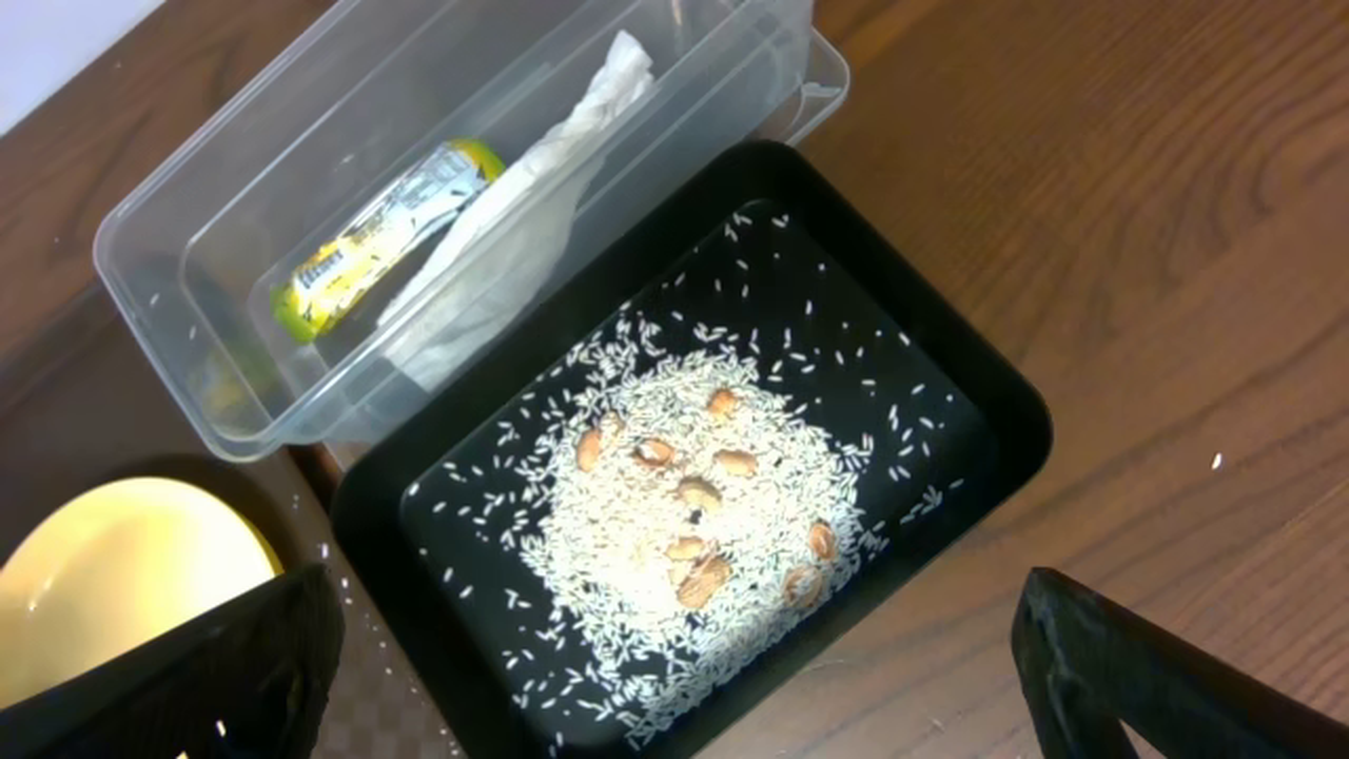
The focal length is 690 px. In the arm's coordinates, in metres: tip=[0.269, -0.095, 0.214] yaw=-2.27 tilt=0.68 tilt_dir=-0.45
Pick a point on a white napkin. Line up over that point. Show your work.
White napkin: pixel (490, 294)
Spot straight below the gripper: (762, 563)
Gap right in the image: about -0.116 m
Gap up in the image: about 0.116 m
Image right, in the arm's axes = (cos(yaw), sin(yaw)) = (cos(-2.27), sin(-2.27)) = (-0.644, -0.765)
Image up, in the arm's axes = (-sin(yaw), cos(yaw)) = (0.765, -0.644)
Move = gap right * image right + gap up * image up = -0.116 * (-0.644, -0.765) + 0.116 * (0.765, -0.644) = (0.163, 0.014) m
Goal = tip + move = (0.269, -0.095) + (0.163, 0.014) = (0.432, -0.081) m
Distance to move = sqrt(0.163^2 + 0.014^2) = 0.164 m
Lined up before moving (within 0.02 m)? 0.164 >= 0.02, so no
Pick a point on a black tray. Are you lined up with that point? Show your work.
Black tray: pixel (755, 228)
Spot straight below the gripper: (762, 563)
Gap right in the image: about 0.001 m
Gap up in the image: about 0.159 m
Image right, in the arm's axes = (cos(yaw), sin(yaw)) = (cos(-2.27), sin(-2.27)) = (-0.644, -0.765)
Image up, in the arm's axes = (-sin(yaw), cos(yaw)) = (0.765, -0.644)
Move = gap right * image right + gap up * image up = 0.001 * (-0.644, -0.765) + 0.159 * (0.765, -0.644) = (0.121, -0.103) m
Goal = tip + move = (0.269, -0.095) + (0.121, -0.103) = (0.390, -0.198) m
Distance to move = sqrt(0.121^2 + (-0.103)^2) = 0.159 m
Lined up (within 0.02 m)? 0.159 >= 0.02, so no
